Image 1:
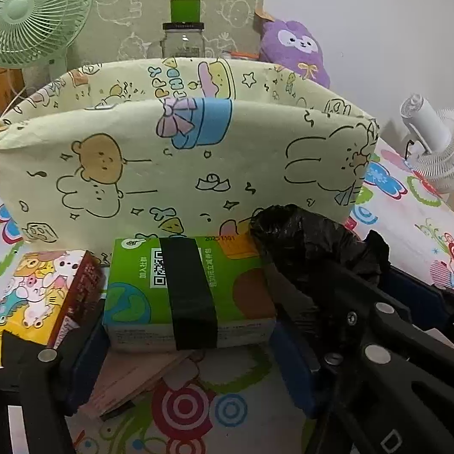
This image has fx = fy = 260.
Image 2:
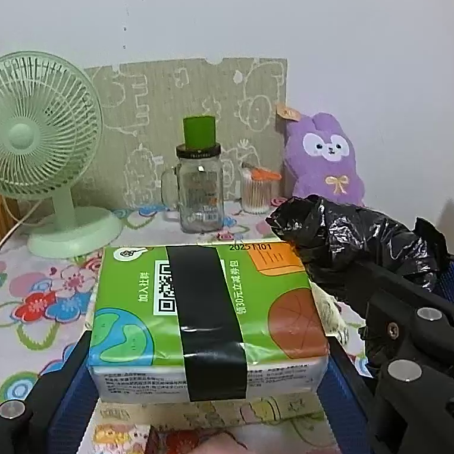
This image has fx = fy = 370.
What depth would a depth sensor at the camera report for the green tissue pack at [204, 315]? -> 10.9 cm.
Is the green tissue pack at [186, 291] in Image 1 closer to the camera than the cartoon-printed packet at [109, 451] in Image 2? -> Yes.
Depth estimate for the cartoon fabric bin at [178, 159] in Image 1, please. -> 10.4 cm.
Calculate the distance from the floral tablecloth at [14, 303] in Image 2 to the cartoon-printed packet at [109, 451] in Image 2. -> 29.7 cm.
